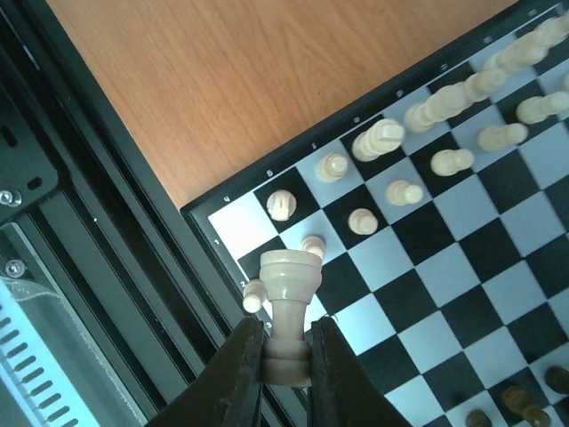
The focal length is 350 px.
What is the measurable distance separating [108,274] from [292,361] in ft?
0.67

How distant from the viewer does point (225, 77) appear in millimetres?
231

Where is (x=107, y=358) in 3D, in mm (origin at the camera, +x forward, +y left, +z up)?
(245, 126, -104)

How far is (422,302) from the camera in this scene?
224 mm

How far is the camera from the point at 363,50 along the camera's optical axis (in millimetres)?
230

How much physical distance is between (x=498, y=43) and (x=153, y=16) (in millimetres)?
221

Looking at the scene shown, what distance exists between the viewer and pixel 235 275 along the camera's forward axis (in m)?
0.22

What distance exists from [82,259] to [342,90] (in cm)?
21.5

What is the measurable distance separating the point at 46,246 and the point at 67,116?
95 mm

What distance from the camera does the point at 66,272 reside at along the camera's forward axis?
9.56 inches

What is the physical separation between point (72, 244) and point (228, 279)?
11.8 centimetres

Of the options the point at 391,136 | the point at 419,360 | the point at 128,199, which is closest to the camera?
the point at 391,136

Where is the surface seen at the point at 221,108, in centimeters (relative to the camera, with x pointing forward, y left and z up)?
(23.2, 4.2, 7.0)

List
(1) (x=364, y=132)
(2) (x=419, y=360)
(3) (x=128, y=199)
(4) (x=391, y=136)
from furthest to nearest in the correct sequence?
(3) (x=128, y=199)
(2) (x=419, y=360)
(1) (x=364, y=132)
(4) (x=391, y=136)

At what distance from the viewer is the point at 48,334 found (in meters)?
0.24

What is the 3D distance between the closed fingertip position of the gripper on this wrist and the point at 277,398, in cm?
20.0

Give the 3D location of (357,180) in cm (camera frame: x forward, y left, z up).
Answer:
(21.9, -4.6, 2.1)

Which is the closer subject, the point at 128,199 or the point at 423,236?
the point at 423,236

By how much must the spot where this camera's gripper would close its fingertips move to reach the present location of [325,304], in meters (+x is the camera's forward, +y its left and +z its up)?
(0.129, -0.025, -0.025)

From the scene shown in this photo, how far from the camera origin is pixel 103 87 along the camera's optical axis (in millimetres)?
231

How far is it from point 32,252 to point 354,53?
259 millimetres

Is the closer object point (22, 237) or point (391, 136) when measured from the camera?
point (391, 136)

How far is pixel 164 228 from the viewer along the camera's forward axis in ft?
0.88

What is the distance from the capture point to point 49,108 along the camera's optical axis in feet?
0.79

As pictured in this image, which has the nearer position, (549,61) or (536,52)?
(536,52)

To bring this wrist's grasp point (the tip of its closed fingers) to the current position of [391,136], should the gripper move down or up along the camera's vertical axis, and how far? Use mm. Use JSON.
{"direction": "up", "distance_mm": 70}

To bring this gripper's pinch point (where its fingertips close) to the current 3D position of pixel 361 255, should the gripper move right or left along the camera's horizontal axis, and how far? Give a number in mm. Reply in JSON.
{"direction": "right", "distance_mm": 48}
